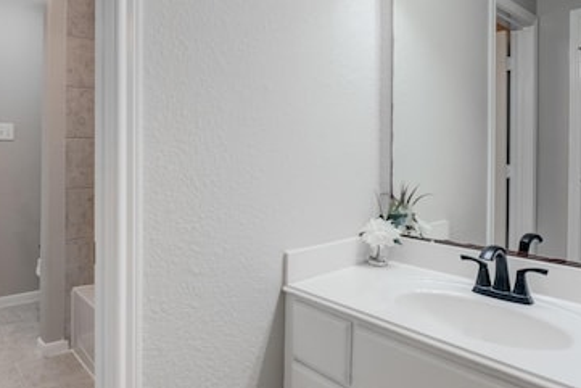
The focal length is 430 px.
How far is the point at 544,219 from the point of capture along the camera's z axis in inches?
58.9

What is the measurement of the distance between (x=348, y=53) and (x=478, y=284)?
91 cm

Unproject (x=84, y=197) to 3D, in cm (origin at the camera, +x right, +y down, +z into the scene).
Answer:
(-133, 2, 265)

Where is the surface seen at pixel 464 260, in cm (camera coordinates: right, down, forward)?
(59, 22, 161)

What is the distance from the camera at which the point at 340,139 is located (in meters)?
1.65

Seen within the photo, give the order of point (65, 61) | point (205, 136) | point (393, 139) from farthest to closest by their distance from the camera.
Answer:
1. point (65, 61)
2. point (393, 139)
3. point (205, 136)

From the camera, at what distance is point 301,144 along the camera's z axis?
4.92 ft

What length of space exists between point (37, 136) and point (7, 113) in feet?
0.92

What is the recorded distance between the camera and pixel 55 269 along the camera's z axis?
8.43ft

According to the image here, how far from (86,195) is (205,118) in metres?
1.82

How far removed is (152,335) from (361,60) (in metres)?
1.25

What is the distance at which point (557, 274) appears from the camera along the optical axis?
56.8 inches

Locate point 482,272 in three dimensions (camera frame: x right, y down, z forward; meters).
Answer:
(0.60, 0.24, 1.50)

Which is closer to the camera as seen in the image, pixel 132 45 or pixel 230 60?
pixel 132 45

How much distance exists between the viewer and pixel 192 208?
3.98 feet

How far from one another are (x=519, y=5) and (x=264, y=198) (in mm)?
1080

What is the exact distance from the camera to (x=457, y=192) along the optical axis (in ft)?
5.69

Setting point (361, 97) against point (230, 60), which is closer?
point (230, 60)

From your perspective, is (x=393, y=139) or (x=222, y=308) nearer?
(x=222, y=308)

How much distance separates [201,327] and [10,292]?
2.71 meters

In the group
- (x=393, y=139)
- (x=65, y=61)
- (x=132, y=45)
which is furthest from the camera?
(x=65, y=61)

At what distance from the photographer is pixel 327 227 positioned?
1633 millimetres

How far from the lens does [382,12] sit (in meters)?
1.78
